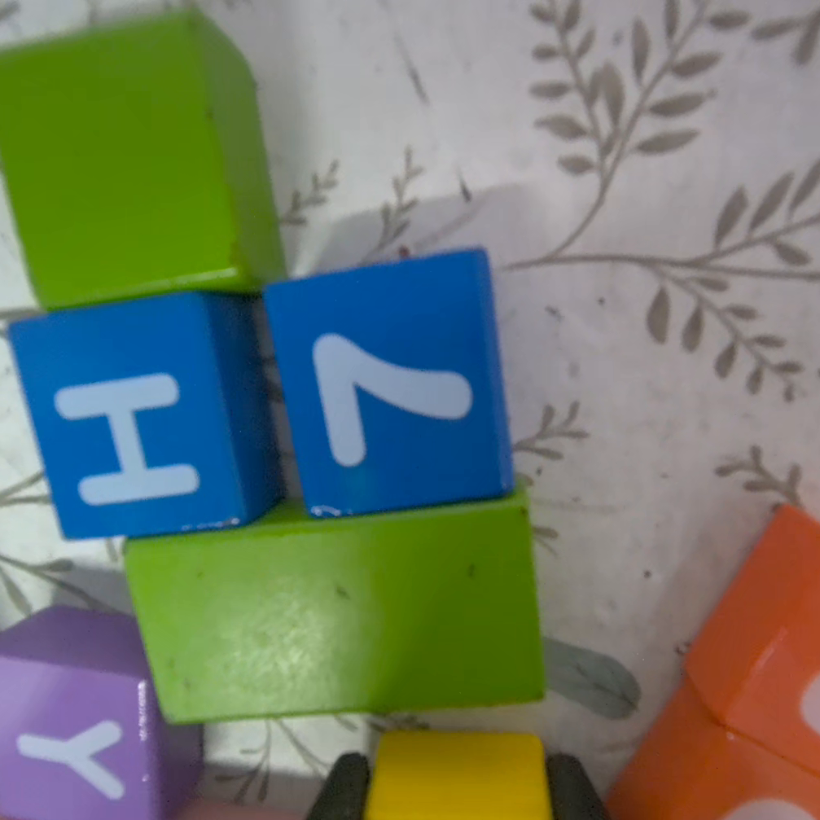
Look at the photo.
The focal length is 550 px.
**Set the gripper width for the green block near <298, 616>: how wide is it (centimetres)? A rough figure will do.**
3 centimetres

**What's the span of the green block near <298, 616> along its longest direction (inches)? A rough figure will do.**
2 inches

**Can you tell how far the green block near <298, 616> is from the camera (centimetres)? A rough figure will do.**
8 centimetres

